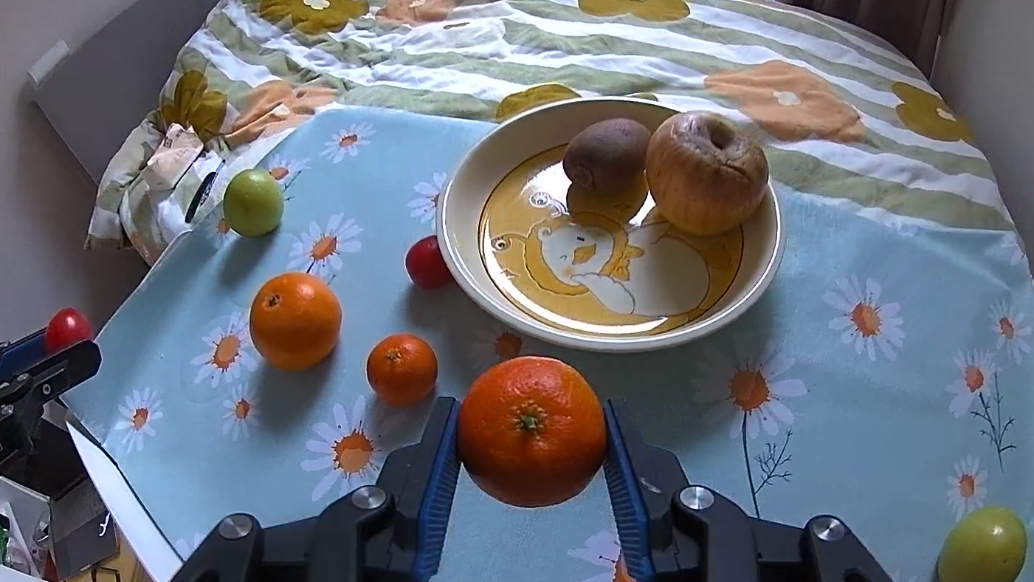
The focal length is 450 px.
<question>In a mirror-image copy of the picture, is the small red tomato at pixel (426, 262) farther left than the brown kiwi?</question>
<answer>no</answer>
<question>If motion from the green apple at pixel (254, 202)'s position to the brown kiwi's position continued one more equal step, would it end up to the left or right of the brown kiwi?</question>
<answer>right</answer>
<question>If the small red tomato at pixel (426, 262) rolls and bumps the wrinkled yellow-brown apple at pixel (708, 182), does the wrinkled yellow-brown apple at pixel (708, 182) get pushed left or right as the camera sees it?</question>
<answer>right</answer>
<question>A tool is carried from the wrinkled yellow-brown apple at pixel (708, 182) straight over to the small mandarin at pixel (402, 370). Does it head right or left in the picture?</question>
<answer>left</answer>
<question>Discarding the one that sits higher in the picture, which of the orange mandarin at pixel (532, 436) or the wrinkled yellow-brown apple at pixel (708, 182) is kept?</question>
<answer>the orange mandarin</answer>
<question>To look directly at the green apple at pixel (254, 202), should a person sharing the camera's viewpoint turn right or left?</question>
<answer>left</answer>
